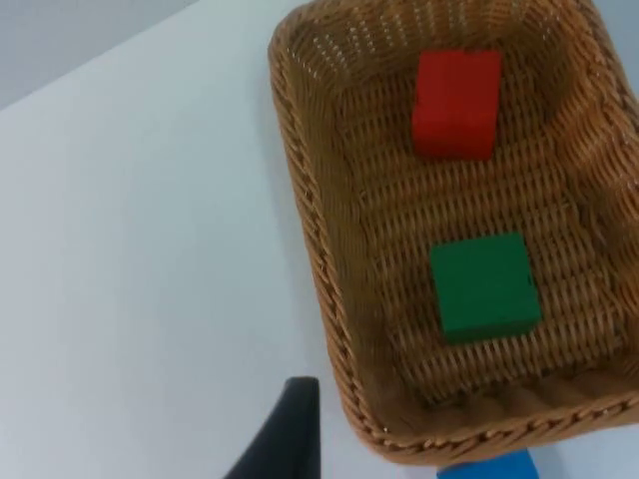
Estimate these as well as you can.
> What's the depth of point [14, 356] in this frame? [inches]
17.2
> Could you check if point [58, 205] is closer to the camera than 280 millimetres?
No
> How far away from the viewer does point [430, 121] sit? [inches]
14.3
